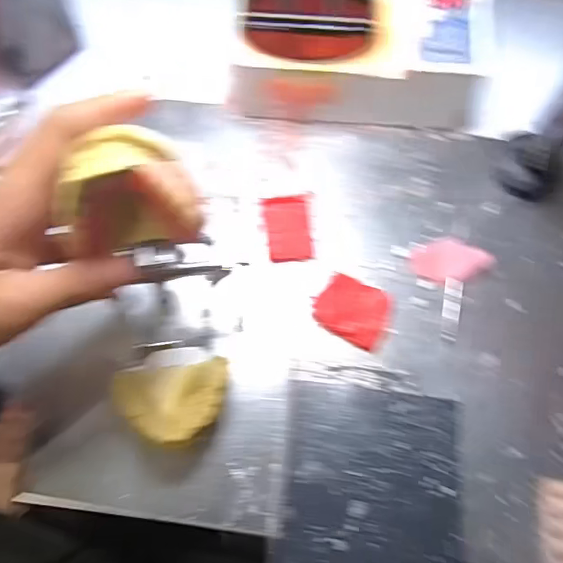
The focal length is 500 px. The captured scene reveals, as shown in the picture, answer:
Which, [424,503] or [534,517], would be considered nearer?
[424,503]

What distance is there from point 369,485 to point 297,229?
0.666 feet

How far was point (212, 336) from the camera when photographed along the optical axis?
345mm

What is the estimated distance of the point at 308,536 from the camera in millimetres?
220

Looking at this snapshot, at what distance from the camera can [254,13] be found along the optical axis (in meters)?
0.41

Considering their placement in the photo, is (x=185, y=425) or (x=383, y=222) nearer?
(x=185, y=425)

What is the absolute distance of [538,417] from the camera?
336 millimetres

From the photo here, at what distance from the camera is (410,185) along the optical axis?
0.41 m

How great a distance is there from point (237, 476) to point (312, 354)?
9.7 centimetres

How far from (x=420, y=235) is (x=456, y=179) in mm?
61

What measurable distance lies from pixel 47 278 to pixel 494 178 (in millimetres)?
339

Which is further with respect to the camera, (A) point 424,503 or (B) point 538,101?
(B) point 538,101

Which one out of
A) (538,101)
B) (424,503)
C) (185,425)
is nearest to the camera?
(424,503)

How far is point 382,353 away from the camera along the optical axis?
1.137 feet

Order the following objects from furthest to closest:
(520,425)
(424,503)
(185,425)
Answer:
(520,425) → (185,425) → (424,503)

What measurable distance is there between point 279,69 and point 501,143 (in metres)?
0.18

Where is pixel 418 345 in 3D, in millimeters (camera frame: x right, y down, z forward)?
(94, 46, 348)

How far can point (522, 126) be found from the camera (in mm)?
426

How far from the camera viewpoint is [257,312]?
1.170 ft

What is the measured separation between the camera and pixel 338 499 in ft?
0.75

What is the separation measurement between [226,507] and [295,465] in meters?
0.09

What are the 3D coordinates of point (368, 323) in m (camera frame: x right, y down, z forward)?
(0.061, 0.031, 0.353)

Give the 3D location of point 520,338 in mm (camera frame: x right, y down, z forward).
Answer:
(165, 41, 355)
